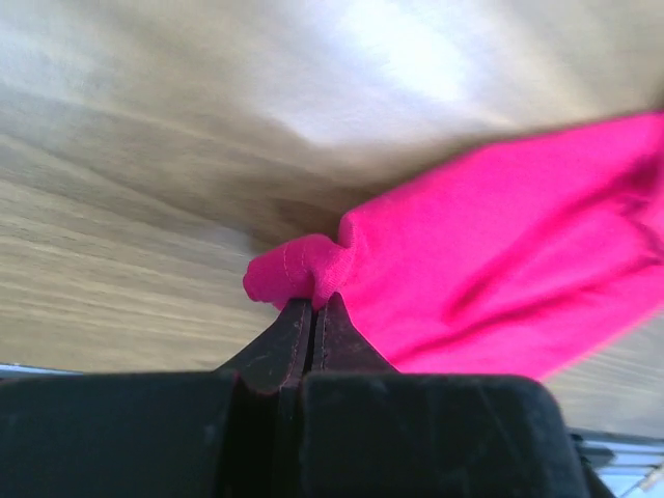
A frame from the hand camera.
Input: how far between the spot at (402,202) and the spot at (341,113)
Answer in m. Digits only.
Output: 0.050
Input: What is the true 3D distance from the spot at (499,139) to the spot at (71,151)? Answer in m. Digits only.
Output: 0.179
Input: Is the spot at (337,175) less than 0.1m away from where the picture was taken?
Output: no
Input: the camera and the spot at (341,113) less than 0.37m apart?
Output: yes
Input: Estimate depth: the spot at (71,151). Answer in m. Digits only.
Output: 0.136
